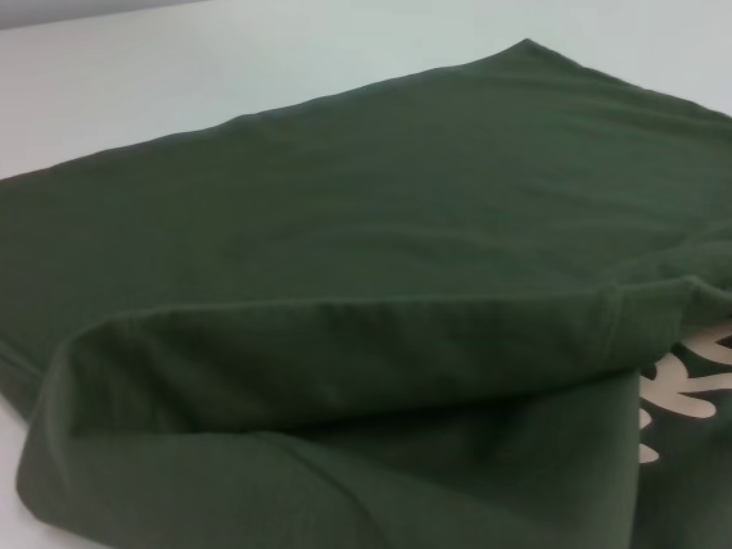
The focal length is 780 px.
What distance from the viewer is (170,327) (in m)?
0.27

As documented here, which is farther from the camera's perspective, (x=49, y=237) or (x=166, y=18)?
(x=166, y=18)

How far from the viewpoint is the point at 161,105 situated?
0.56m

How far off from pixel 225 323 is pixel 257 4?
0.60 meters

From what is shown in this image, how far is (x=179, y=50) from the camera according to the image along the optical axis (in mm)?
666

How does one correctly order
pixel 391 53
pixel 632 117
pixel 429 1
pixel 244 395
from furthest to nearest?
pixel 429 1 → pixel 391 53 → pixel 632 117 → pixel 244 395

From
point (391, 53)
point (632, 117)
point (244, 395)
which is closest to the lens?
point (244, 395)

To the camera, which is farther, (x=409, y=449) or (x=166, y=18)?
(x=166, y=18)

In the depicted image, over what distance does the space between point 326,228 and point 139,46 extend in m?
0.36

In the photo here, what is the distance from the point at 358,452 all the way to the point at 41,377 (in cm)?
13.1

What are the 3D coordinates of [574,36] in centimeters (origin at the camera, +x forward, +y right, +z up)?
(71.1, 18.7, 21.4)

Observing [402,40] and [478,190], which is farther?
[402,40]

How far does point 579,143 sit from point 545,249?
144 millimetres

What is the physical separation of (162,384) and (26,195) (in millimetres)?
217

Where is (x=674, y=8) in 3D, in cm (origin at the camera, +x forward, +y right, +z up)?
(79.7, 30.8, 26.7)

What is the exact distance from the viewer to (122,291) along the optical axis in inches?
14.12

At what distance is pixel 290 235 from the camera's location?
404 mm

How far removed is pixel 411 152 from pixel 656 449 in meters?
0.27

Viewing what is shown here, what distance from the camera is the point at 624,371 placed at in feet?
0.97

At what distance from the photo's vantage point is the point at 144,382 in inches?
10.94

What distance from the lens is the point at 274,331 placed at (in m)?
0.27

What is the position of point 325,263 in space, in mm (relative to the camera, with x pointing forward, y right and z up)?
(380, -20, 5)

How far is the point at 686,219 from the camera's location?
0.42m
